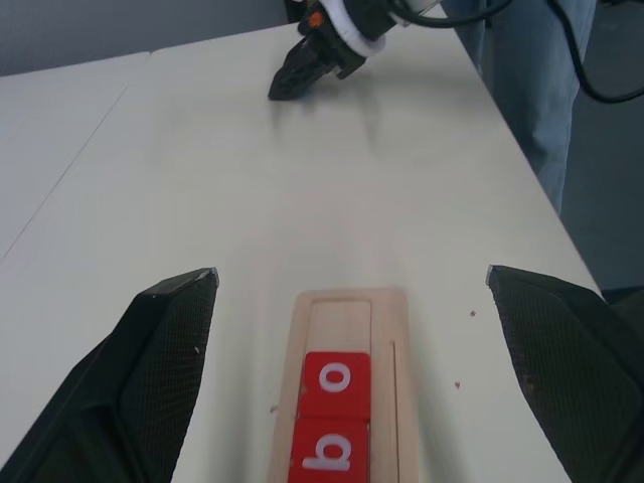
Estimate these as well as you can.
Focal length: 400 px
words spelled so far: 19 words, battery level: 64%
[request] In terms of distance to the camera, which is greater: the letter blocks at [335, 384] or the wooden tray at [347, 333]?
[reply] The wooden tray.
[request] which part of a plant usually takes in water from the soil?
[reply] the roots
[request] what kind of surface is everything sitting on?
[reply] a white tabletop
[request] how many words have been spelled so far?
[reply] 19 words
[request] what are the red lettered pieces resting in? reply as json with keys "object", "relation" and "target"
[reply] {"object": "red lettered pieces", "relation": "in", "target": "wooden tray"}
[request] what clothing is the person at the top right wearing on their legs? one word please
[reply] jeans
